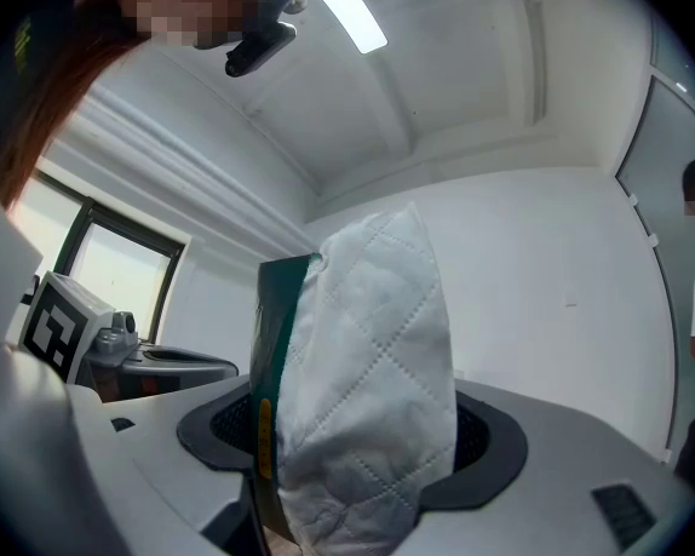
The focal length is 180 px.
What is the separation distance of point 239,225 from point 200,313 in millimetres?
679

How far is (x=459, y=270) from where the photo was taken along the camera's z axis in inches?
41.05

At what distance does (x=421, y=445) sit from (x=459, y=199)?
1.533 meters

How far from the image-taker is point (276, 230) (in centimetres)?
128.8

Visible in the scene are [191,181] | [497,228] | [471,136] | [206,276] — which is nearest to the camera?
[191,181]

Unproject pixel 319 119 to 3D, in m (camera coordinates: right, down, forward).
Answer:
(-0.289, -1.649, 1.544)

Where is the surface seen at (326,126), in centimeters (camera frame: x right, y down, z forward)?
(-22.0, -161.2, 162.1)

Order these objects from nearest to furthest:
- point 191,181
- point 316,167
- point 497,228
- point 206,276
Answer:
1. point 191,181
2. point 497,228
3. point 206,276
4. point 316,167

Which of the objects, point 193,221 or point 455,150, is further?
point 455,150

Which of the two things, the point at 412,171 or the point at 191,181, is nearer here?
the point at 191,181

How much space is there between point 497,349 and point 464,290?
386mm

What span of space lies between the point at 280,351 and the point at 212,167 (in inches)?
47.25

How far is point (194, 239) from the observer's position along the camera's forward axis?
107.6 cm

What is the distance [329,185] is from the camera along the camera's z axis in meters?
2.240

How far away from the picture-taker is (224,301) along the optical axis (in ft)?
3.987

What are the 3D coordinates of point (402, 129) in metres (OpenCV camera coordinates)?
(0.568, -1.533, 1.544)

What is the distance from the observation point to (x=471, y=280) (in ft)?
3.232

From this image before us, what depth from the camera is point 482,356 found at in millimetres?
819

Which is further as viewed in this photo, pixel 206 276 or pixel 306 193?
pixel 306 193

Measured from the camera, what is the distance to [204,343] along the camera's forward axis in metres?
1.031

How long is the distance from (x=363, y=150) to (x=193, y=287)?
2191 mm

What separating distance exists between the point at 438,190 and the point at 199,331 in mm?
2059

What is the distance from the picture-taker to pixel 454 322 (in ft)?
3.158
